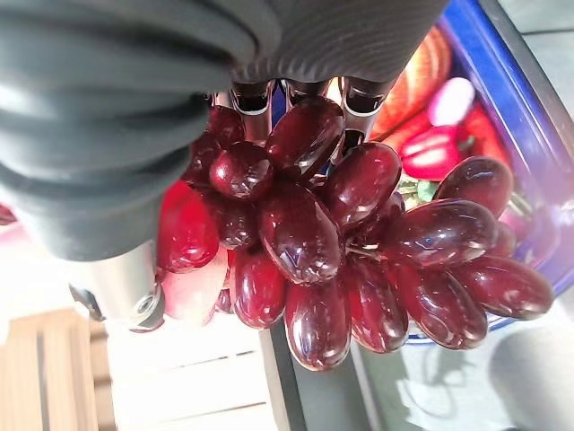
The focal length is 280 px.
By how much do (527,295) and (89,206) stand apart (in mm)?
131

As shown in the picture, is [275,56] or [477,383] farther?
[477,383]

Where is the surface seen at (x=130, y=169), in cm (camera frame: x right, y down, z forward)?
(-3.1, -1.3, 6.1)

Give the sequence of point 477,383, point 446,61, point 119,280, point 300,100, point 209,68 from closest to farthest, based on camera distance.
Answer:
point 209,68, point 119,280, point 300,100, point 446,61, point 477,383

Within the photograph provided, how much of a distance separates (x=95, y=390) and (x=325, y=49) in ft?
2.122

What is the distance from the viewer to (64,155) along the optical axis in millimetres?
53

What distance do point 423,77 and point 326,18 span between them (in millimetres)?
439

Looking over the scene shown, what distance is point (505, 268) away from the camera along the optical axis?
0.094 m

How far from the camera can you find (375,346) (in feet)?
0.330

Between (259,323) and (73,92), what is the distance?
82 mm

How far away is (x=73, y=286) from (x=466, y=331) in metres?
0.120

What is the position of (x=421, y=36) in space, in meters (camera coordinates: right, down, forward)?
(0.041, -0.054, 0.081)

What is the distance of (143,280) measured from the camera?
0.291 ft

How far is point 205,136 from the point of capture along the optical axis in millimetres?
116

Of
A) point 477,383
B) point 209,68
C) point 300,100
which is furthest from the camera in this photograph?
point 477,383

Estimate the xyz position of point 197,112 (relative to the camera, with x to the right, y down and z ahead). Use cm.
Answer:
(-1.7, -2.5, 6.1)

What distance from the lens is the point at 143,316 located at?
9.5cm

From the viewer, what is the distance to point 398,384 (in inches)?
28.51

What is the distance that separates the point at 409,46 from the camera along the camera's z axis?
3.24 inches

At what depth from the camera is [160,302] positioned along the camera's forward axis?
9.9cm

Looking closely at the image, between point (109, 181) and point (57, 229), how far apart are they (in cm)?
1.6

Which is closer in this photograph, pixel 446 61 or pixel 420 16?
pixel 420 16

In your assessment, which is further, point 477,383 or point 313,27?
point 477,383
